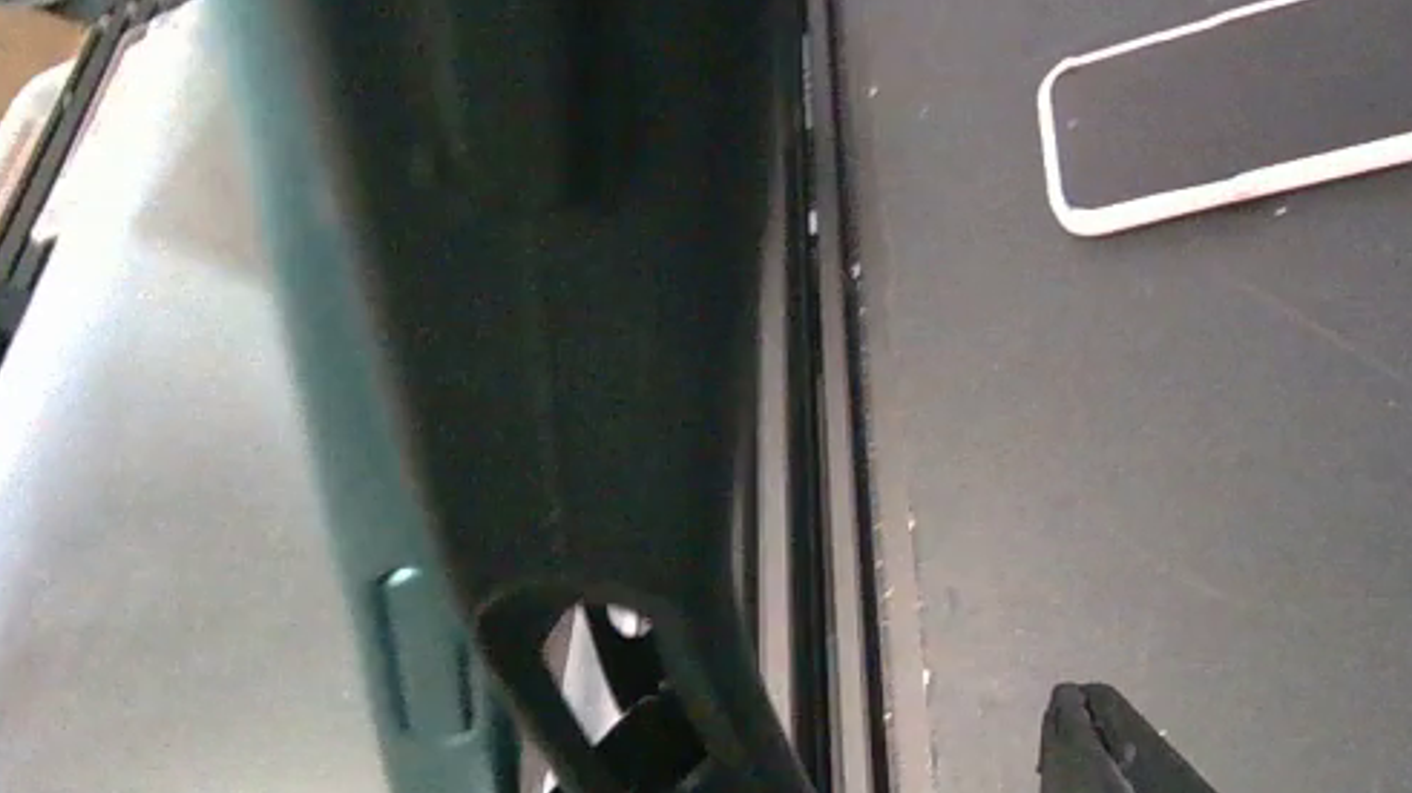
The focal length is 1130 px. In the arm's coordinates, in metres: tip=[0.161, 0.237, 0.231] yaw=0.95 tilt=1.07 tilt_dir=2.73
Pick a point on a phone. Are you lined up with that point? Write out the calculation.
Phone: pixel (1393, 64)
Spot straight below the gripper: (881, 745)
Error right in the image ≈ 0.101 m
Error up in the image ≈ 0.257 m
Image right, in the arm's axes = (cos(yaw), sin(yaw)) = (cos(0.95), sin(0.95)) = (0.582, 0.813)
Image up, in the arm's axes = (-sin(yaw), cos(yaw)) = (-0.813, 0.582)
Move = error right × image right + error up × image up = 0.101 × (0.582, 0.813) + 0.257 × (-0.813, 0.582) = (-0.150, 0.232) m
Target = tip + move = (0.161, 0.237) + (-0.150, 0.232) = (0.011, 0.469) m
Distance to move = √((-0.150)² + 0.232²) = 0.276 m
Lined up (within 0.02 m)? 0.276 ≥ 0.02, so no
